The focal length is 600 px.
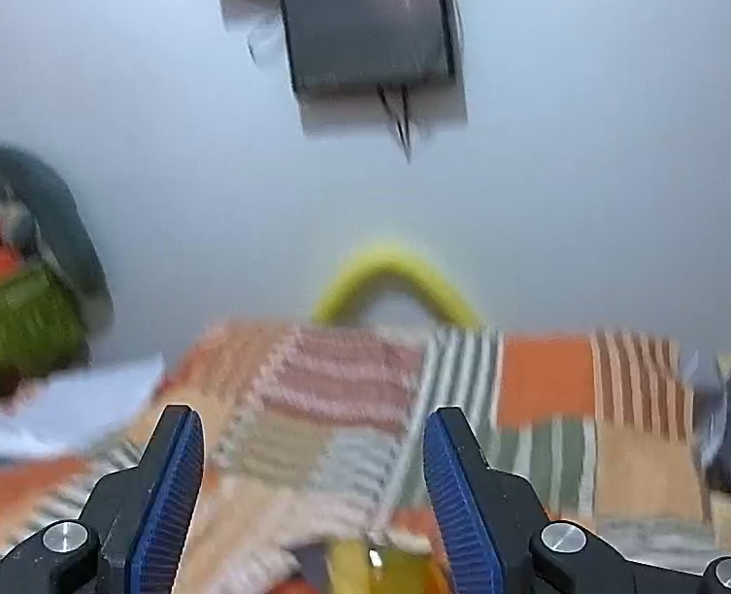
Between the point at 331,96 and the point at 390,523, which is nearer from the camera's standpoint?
the point at 390,523

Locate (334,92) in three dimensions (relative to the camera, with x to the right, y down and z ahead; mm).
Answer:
(-72, -508, 1437)

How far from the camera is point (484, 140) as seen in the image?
139.7 cm

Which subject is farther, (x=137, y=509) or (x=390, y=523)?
(x=390, y=523)

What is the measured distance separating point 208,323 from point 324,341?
996 millimetres

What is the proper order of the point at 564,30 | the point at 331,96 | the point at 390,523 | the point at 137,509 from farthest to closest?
1. the point at 331,96
2. the point at 564,30
3. the point at 390,523
4. the point at 137,509

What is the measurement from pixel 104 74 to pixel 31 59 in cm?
30.6

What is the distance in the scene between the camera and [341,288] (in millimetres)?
1570

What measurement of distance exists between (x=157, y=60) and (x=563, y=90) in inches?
42.21

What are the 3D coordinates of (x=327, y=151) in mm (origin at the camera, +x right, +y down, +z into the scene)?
(-93, -367, 1490)

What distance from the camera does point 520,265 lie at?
147.9cm

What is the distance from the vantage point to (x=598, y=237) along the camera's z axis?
1.41 meters

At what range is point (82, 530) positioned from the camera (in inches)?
2.94

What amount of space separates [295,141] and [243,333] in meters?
0.77

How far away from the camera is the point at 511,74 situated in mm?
1327

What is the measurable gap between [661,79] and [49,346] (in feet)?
6.01

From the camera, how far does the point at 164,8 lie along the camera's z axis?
144.3cm

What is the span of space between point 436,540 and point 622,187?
3.685ft

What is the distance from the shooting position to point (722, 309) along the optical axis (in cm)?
138.9

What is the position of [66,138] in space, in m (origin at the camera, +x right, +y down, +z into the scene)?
(-0.910, -0.487, 1.634)

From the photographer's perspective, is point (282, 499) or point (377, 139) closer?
point (282, 499)

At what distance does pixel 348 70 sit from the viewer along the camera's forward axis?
1.33 m

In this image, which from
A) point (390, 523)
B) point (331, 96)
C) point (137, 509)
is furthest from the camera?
point (331, 96)
